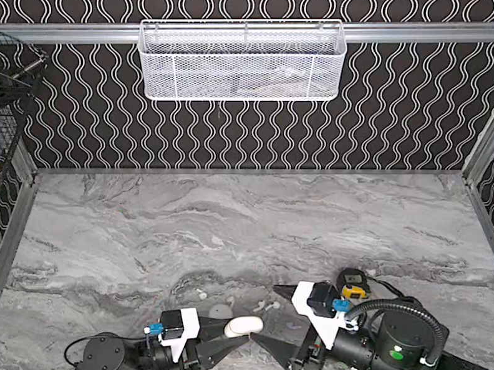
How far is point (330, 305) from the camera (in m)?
0.53
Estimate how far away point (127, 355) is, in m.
0.61
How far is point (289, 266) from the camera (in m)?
1.05
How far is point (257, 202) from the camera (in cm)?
116.7
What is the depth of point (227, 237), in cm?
109.7
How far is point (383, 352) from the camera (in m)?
0.53
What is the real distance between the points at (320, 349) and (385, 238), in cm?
59.7
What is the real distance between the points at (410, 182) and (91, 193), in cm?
82.6
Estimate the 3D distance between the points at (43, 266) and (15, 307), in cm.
10.8
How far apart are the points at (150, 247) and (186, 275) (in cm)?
11.9
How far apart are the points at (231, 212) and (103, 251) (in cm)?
32.1
